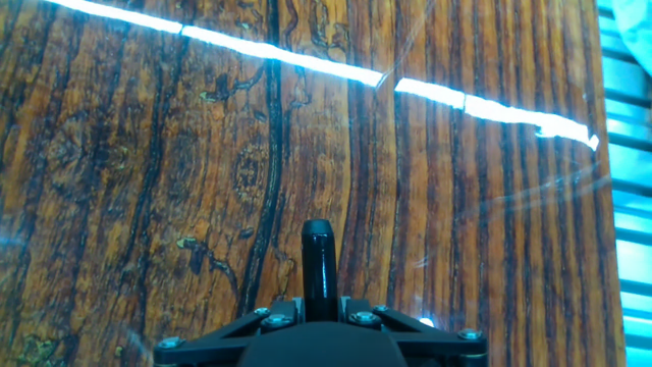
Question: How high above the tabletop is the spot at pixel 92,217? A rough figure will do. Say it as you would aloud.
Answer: zero centimetres

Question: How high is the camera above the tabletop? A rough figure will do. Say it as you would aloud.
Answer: thirty-two centimetres

